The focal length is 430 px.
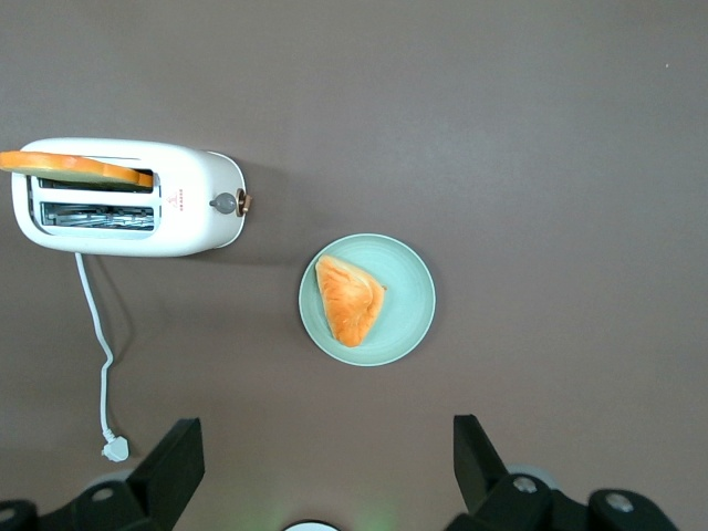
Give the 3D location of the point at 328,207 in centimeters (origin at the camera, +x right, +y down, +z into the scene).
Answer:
(-4.5, -8.6, 62.6)

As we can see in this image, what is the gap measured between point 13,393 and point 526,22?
37.62 inches

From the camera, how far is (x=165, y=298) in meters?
0.649

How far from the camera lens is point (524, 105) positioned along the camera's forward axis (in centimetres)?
60.0

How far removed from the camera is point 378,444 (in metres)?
0.681

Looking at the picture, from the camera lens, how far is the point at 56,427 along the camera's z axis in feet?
2.242

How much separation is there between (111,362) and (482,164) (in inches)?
25.26

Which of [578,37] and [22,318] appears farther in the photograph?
[22,318]

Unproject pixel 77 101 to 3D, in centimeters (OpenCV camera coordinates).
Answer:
(-40.3, -23.7, 60.6)

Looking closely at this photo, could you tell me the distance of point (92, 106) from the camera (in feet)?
1.990

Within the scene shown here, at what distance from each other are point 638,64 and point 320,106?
45.0 cm

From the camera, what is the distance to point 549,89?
59.6 centimetres

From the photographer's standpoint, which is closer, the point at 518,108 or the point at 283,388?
the point at 518,108

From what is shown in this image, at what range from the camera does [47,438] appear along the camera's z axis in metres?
0.686

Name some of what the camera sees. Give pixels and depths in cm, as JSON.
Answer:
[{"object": "toaster", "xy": [188, 205], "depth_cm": 46.9}, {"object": "plate", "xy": [412, 314], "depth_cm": 64.0}]

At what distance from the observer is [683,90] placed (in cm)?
59.4

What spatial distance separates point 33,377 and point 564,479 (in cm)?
86.8
